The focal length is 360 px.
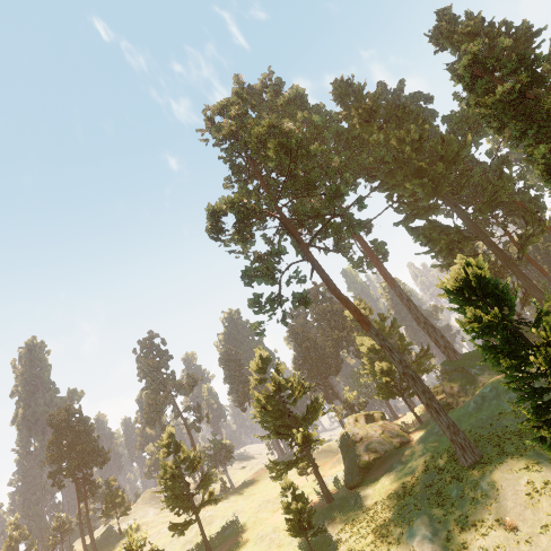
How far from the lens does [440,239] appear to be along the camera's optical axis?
152 feet

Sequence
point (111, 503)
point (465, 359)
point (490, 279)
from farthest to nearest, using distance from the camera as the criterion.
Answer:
1. point (111, 503)
2. point (465, 359)
3. point (490, 279)

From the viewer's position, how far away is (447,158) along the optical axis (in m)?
49.0

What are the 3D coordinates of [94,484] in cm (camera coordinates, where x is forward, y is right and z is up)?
(6893, -3364, -3796)

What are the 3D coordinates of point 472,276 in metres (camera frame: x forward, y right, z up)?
(12.52, 6.55, 0.09)

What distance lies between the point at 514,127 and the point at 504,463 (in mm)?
23273

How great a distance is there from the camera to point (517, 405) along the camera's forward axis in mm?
11946

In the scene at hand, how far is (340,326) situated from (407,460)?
123ft

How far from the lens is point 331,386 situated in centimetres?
7429

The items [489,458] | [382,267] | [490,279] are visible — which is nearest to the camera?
[490,279]

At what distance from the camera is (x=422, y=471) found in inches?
1301

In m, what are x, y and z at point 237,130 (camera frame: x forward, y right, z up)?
(45.38, -5.04, 19.24)

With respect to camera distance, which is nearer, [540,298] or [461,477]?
[461,477]

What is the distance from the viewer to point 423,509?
2927 centimetres

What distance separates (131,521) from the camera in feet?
234

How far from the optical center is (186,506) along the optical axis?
45.6 metres

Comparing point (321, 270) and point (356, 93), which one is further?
point (356, 93)

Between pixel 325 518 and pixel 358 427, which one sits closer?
pixel 325 518

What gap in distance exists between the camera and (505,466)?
27644 mm

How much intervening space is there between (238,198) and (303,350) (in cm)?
4411

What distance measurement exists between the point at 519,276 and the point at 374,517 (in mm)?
32442

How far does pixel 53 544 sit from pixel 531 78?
93941mm

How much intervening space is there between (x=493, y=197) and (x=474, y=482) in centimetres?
3449
